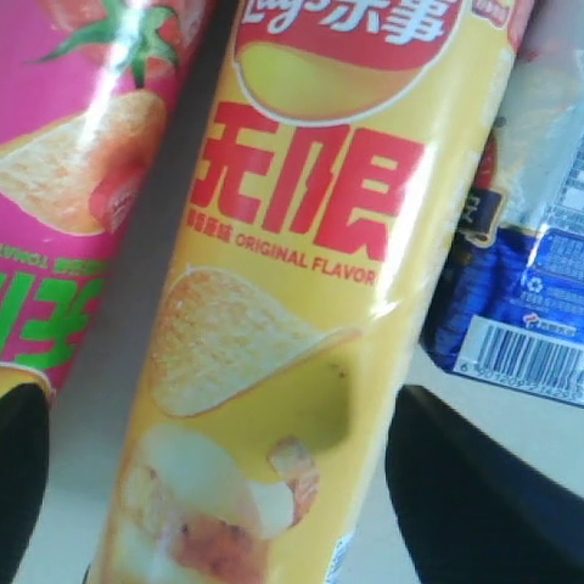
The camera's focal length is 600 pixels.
Aiming the tool tip at the pink tube at 22,183 without moving forward requires 0.04 m left and 0.04 m up.
The along-axis distance from the fingertips to the pink tube at 22,183 works out to 0.03 m.
The orange-yellow tube at 301,280 is positioned to the gripper's right.
To face the orange-yellow tube at 301,280 head-on, the arm should shift in its camera frame up.
